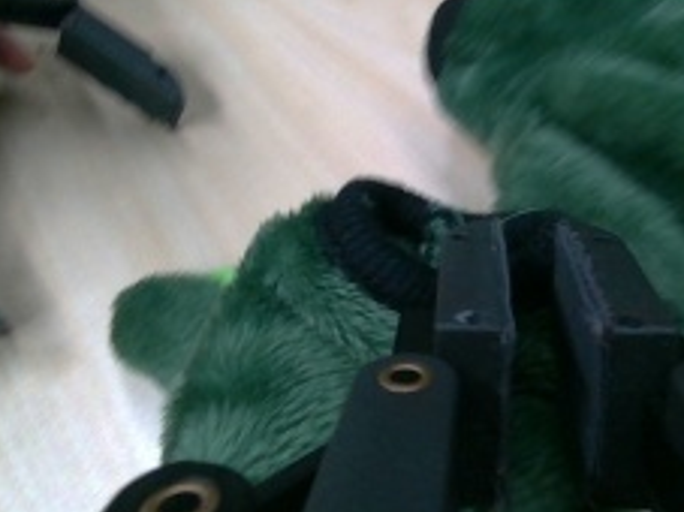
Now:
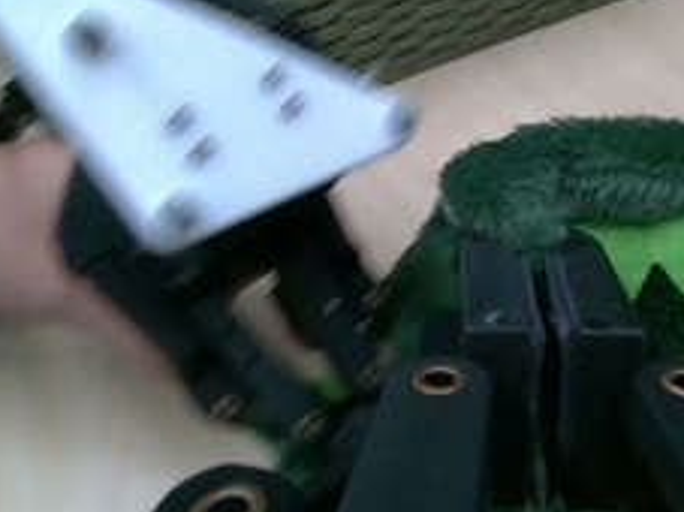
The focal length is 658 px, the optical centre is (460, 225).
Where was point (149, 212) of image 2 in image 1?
out of view
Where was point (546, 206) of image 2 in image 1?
moved
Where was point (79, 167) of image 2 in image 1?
out of view
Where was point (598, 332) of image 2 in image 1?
on the gripper
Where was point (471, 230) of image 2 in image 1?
moved
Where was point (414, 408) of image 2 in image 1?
on the gripper
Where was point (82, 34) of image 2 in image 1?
out of view
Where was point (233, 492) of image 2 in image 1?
on the gripper
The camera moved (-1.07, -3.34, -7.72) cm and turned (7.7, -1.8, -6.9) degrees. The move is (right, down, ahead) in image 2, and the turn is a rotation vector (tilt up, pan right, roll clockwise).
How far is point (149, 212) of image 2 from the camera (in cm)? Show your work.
In image 1: out of view, so can't triangulate
Estimated depth: about 12.9 cm
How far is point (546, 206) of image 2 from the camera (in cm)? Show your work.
In image 1: it moved, so can't triangulate
Estimated depth: about 10.4 cm
